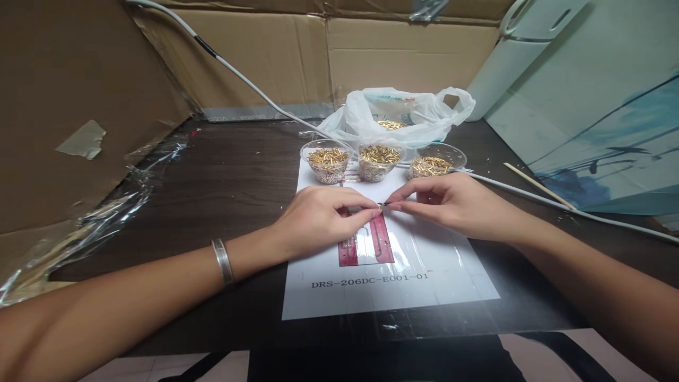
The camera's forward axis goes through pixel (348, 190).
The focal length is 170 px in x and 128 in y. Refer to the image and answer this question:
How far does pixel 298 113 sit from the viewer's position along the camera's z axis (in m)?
0.341

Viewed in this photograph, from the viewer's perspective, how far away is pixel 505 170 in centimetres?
28.5

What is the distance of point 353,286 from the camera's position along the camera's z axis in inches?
6.53

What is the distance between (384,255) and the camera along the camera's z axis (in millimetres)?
186

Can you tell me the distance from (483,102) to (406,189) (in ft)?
1.182

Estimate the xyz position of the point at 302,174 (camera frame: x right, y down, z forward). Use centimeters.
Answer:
(-7.2, -3.2, 25.9)

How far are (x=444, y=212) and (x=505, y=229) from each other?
0.046 meters

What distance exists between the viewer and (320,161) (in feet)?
0.717

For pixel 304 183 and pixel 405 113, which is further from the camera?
pixel 405 113

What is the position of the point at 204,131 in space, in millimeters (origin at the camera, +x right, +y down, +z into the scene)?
(-274, -148, 318)

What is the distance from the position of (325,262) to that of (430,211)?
129mm

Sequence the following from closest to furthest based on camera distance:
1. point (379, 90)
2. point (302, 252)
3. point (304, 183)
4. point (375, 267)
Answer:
point (302, 252) → point (375, 267) → point (304, 183) → point (379, 90)

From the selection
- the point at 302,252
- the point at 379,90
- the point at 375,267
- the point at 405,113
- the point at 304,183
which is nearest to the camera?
the point at 302,252

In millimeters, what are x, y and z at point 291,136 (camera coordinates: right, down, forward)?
(-110, -136, 319)

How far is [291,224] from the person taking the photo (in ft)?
0.485

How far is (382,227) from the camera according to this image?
206 mm

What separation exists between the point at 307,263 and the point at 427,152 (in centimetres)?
29.6

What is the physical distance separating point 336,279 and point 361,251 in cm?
4.4

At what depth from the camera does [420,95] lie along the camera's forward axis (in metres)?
0.305

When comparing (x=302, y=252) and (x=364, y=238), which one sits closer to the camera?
(x=302, y=252)

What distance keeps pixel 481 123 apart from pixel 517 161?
0.161 m

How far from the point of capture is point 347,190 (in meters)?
0.182
